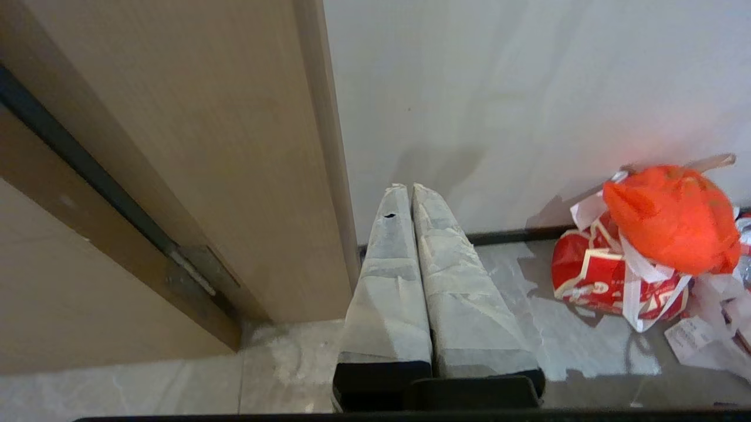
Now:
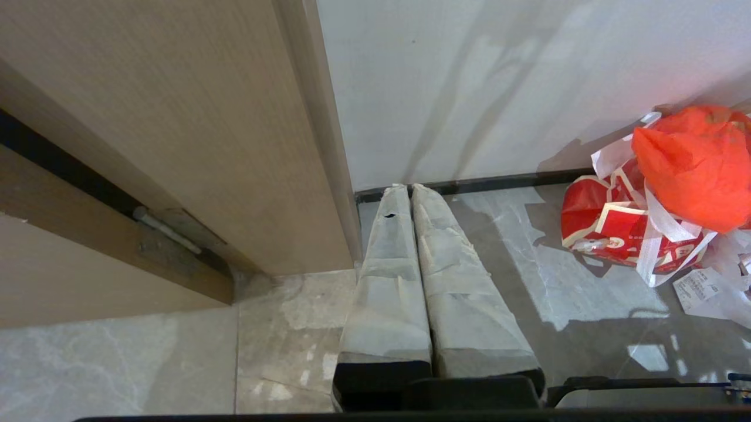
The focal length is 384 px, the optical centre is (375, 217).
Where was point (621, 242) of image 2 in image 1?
[605, 287]
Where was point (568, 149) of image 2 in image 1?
[552, 206]
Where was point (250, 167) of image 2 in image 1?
[272, 203]
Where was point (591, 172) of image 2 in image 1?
[574, 226]
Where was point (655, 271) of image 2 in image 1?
[641, 316]
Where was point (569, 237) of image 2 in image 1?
[560, 287]
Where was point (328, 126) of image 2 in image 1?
[339, 168]
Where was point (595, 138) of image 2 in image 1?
[574, 195]
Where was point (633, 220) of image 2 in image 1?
[613, 265]
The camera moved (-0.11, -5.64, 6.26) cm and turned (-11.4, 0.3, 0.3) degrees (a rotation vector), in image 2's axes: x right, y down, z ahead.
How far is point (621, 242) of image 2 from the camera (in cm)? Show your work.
Match in image 1: (605, 287)
Lens distortion: small
With the camera's turn undone = (605, 287) rotated by (11.4, -0.3, -0.3) degrees = (599, 209)
Parallax in y = 209 - 242 = -33 px
Pixels from centre = 209 - 217 = -8 px
Depth = (focal length · move down - pixels from centre · move ahead) / parallax = (384 · (-5.64) - (-8) · 6.26) / (-33) = (-2165.76 - (-50.08)) / (-33) = -2115.68 / (-33) = 64.1 cm
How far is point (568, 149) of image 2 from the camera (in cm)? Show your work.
Match in image 1: (552, 206)
Lens distortion: small
With the camera's turn undone = (552, 206) rotated by (11.4, -0.3, -0.3) degrees = (554, 127)
Parallax in y = 127 - 149 = -22 px
Pixels from centre = 127 - 217 = -90 px
Depth = (focal length · move down - pixels from centre · move ahead) / parallax = (384 · (-5.64) - (-90) · 6.26) / (-22) = (-2165.76 - (-563.4)) / (-22) = -1602.36 / (-22) = 72.8 cm
